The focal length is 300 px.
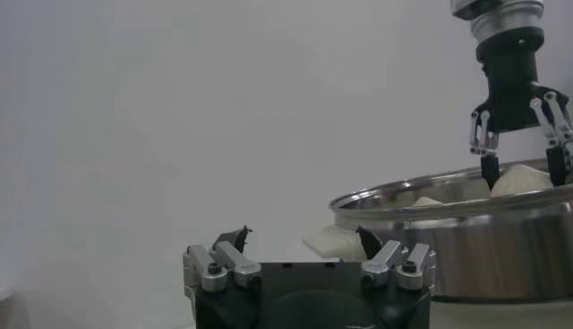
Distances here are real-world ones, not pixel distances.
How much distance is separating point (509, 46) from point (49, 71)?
0.751 metres

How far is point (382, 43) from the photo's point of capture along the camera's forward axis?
2.301 ft

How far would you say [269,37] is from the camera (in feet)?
2.134

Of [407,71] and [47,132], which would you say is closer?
[47,132]

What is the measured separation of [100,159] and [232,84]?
305 mm

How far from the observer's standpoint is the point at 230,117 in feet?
2.074

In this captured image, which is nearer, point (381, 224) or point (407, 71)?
point (381, 224)

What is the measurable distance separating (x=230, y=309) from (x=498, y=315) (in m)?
0.185

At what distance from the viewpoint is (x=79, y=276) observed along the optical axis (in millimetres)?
574

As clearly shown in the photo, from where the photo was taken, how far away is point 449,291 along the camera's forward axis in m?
0.208

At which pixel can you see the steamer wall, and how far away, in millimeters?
(466, 246), 201 millimeters

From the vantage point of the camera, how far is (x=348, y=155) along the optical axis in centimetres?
68.1

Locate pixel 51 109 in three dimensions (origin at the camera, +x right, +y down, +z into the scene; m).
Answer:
(-0.457, -0.109, 0.563)

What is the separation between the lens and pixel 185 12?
61.4 centimetres

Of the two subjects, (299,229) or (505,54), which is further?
(299,229)

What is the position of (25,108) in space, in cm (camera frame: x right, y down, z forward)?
(-49.9, -10.9, 55.4)

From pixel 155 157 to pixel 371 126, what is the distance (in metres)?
0.482

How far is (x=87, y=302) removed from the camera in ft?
1.893
